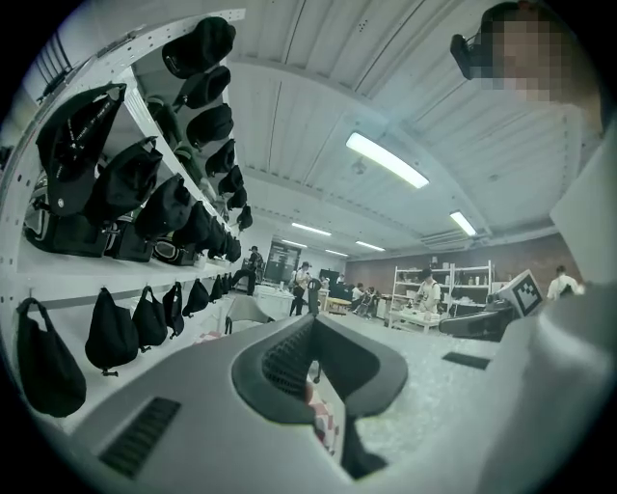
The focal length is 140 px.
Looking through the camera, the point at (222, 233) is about 84.2 centimetres away.
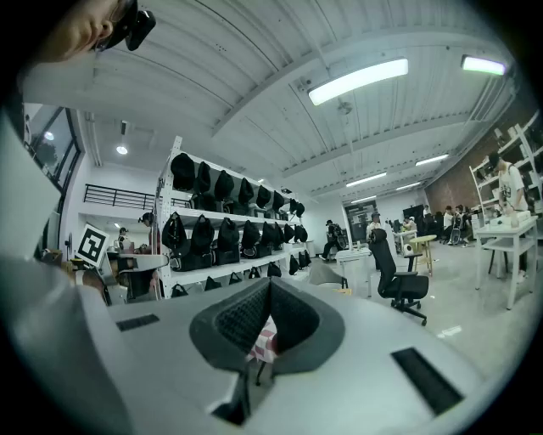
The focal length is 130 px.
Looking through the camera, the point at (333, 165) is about 295.3 centimetres away.
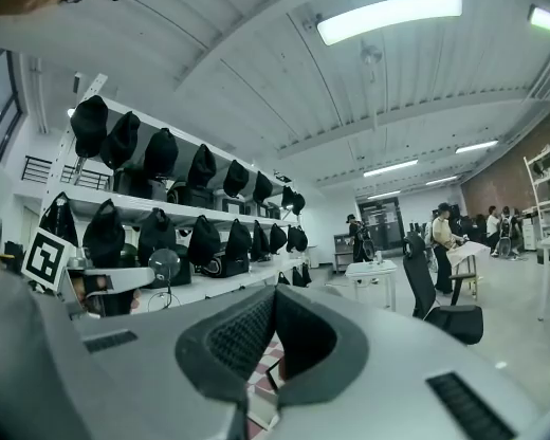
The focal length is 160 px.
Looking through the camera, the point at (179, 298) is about 62.0 centimetres away.
